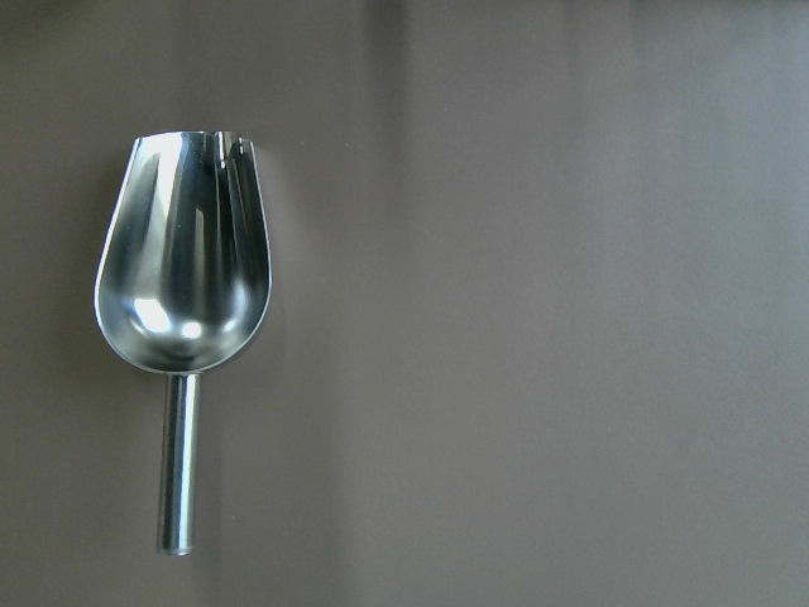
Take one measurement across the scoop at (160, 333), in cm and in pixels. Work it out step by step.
Actual size ≈ 7.7 cm
Opposite edges: (96, 317), (236, 352)
Size in pixels = √((236 - 96)² + (352 - 317)²) = 144 px
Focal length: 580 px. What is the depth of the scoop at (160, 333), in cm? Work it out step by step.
Distance = focal length × actual size / size in pixels = 580 × 7.7 / 144 = 31.0 cm
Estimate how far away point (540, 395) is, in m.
0.358
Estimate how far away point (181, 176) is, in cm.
34.1
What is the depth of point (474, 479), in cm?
35.9
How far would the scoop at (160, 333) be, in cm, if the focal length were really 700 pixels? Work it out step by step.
Distance = focal length × actual size / size in pixels = 700 × 7.7 / 144 = 37.4 cm
